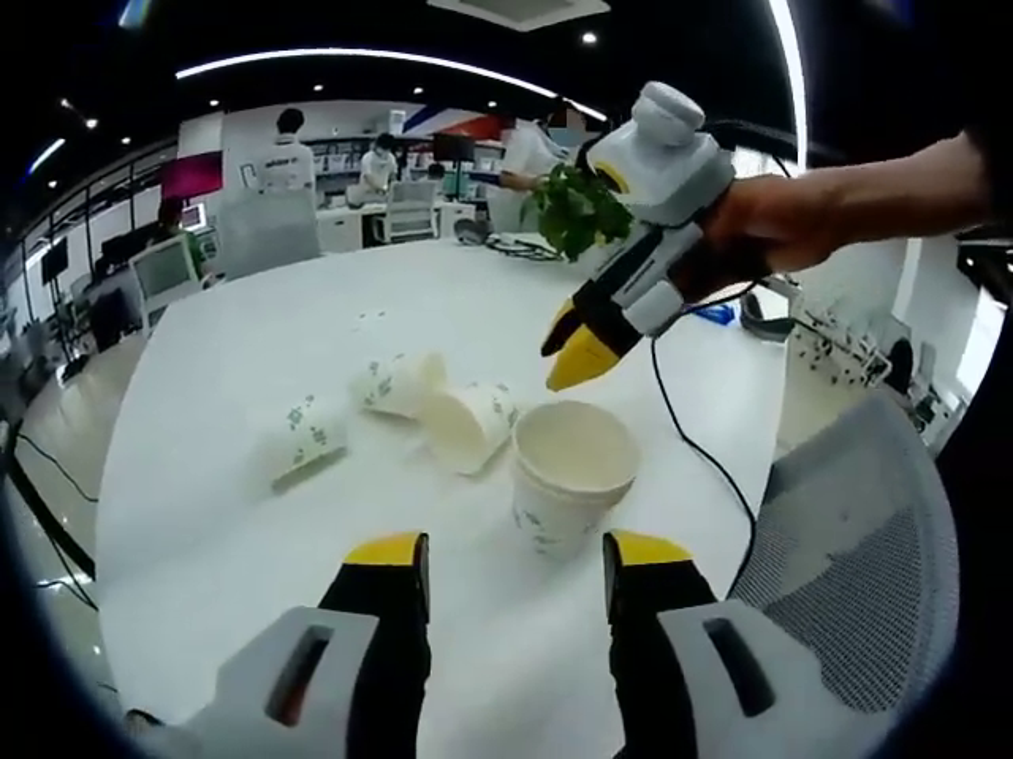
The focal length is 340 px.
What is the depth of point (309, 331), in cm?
46.9
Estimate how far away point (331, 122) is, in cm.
328.6
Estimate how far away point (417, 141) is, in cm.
410.4
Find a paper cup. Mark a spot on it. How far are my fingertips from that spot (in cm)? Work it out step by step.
Where the fingertips would meet: pixel (508, 508), depth ≈ 12.4 cm
Paper cup: pixel (396, 386), depth ≈ 29.3 cm
Ahead = object depth − fingertip depth = 29.3 − 12.4 = 16.9 cm
Right of the fingertips ≈ -10.6 cm
Down from the fingertips ≈ -4.4 cm
Distance = √(ahead² + right² + down²) = √(16.9² + (-10.6)² + (-4.4)²) = 20.4 cm
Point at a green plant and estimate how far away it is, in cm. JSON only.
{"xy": [581, 214], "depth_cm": 70.2}
